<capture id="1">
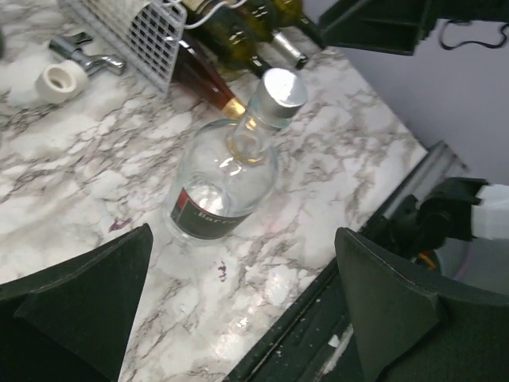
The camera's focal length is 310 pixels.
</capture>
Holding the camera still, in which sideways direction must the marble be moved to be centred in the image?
Right
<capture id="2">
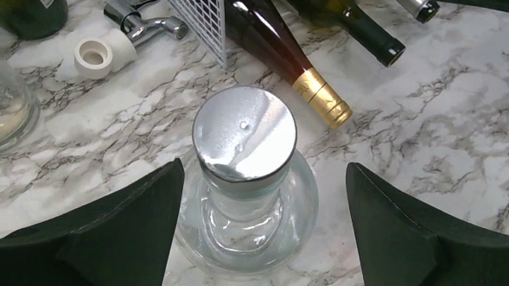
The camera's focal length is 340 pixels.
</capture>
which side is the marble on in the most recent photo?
Right
